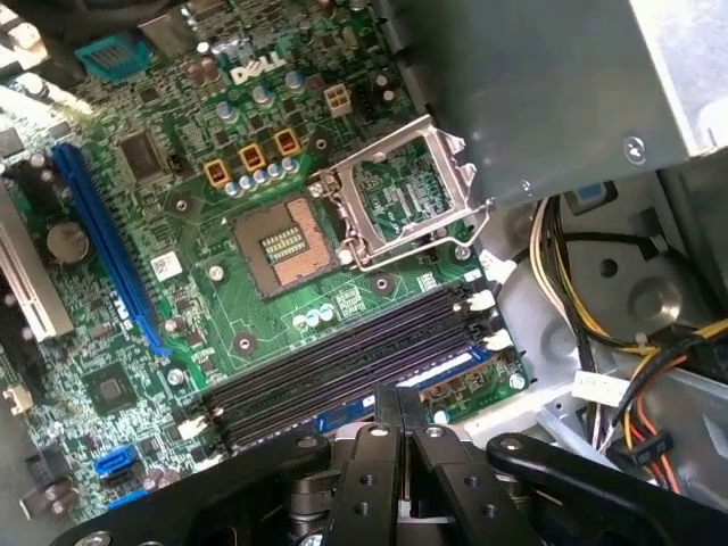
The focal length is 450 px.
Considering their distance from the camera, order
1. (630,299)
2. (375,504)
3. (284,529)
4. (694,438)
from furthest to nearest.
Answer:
(630,299)
(694,438)
(284,529)
(375,504)

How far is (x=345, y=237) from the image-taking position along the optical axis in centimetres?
22.2

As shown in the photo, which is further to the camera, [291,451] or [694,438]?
[694,438]

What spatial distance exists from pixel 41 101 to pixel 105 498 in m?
0.201

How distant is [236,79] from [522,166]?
14.6 cm

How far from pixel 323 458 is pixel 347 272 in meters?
0.126

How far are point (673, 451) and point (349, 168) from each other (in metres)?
0.206

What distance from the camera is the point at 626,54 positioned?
0.088 meters

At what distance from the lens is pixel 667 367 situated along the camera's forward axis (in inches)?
7.48

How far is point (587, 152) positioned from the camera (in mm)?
114

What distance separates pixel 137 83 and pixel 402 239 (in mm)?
150

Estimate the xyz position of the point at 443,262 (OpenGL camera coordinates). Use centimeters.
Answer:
(3.9, 0.8, -22.5)

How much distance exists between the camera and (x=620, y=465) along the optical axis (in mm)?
217

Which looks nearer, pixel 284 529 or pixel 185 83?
pixel 284 529

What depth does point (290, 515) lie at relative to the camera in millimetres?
105

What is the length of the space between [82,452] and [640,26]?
0.279 m

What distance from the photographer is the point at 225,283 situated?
224 mm

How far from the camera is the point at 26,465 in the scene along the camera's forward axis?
21.9 cm

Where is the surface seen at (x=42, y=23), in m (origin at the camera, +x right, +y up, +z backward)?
(-0.108, 0.086, -0.149)

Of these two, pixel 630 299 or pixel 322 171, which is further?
pixel 630 299

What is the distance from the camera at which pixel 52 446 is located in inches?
8.77

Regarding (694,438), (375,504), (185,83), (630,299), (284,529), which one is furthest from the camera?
(630,299)

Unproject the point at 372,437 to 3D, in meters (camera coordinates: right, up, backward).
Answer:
(0.002, -0.041, -0.114)
